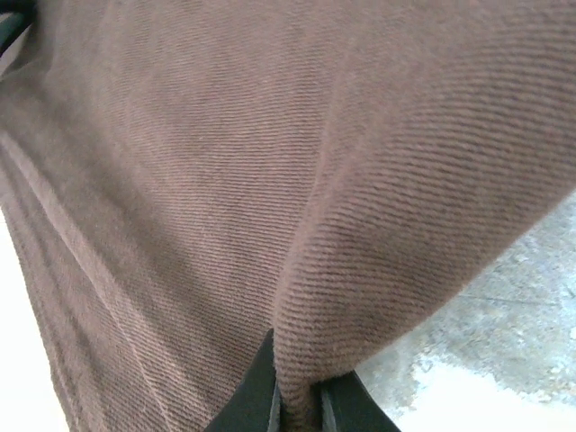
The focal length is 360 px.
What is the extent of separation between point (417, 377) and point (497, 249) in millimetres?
55

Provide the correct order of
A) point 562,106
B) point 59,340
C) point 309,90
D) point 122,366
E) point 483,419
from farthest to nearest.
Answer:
1. point 59,340
2. point 122,366
3. point 309,90
4. point 483,419
5. point 562,106

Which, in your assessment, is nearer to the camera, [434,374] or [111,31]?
[434,374]

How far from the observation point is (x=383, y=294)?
0.082 m

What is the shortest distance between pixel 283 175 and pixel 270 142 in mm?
15

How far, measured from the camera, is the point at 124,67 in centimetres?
19.2

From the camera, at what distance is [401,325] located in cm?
8.5

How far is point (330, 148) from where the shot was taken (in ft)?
0.361

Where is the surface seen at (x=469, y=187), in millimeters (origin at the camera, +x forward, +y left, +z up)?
(76, -38, 6)

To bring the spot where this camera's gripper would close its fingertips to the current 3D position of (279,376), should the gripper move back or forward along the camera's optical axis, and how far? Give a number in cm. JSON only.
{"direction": "back", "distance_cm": 2.2}

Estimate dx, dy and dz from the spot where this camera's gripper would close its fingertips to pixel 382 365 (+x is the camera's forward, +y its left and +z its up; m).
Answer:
(0.022, -0.028, -0.015)

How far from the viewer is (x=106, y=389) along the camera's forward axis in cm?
15.8

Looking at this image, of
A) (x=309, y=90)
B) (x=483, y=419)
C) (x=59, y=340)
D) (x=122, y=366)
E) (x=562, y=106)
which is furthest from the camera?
(x=59, y=340)

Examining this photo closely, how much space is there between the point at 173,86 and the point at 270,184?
0.257 ft

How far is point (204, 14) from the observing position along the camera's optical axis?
0.161 metres

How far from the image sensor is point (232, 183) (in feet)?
0.474

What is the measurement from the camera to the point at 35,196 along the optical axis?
0.744 feet

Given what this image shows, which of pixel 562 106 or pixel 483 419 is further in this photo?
pixel 483 419

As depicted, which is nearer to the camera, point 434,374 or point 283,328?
point 283,328

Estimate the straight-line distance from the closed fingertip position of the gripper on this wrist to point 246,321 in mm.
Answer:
42

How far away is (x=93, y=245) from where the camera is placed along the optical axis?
7.09 inches

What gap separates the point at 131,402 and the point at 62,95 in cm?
19.7

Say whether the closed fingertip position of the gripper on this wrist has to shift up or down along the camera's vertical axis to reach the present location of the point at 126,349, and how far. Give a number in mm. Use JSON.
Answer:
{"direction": "down", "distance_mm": 26}

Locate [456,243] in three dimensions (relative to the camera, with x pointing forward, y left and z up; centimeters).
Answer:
(7.9, -3.7, -0.6)

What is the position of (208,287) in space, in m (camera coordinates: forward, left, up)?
(0.144, 0.034, -0.029)
